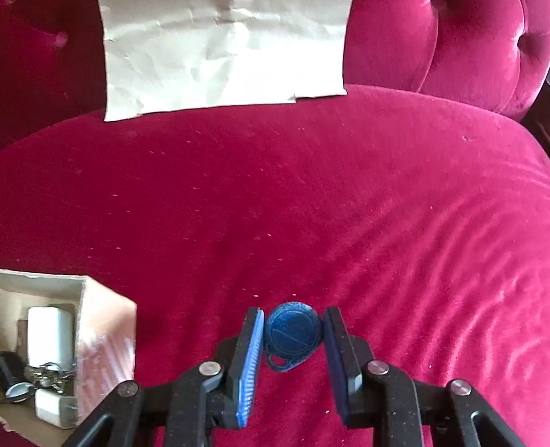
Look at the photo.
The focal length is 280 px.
(1) Need depth of pixel (238, 231) from the camera. Roughly is fine. Answer in a sentence.
Solution: In camera coordinates, pixel (238, 231) has a depth of 219 mm.
(2) From the camera's point of view, is pixel (487, 246) or pixel (376, 95) farther away? Answer in a sentence.
Solution: In terms of distance to the camera, between pixel (376, 95) and pixel (487, 246) the larger belongs to pixel (376, 95).
(3) 390 mm — is pixel (211, 49) closer than that to the camera? Write 1 for yes and 0 for no.
Solution: 1
(4) Does the camera see pixel (325, 155) from a shorter distance than pixel (90, 381)? Write 1 for yes and 0 for no.
Solution: 0
(5) Pixel (211, 49) is how far from pixel (90, 381)? Roughly is fine. Tell me briefly.
Solution: Straight-line distance, pixel (90, 381) to pixel (211, 49): 342 mm.
(6) Would pixel (214, 371) be more than 130 mm from the camera in this shot? Write 1 for yes and 0 for no.
Solution: 0
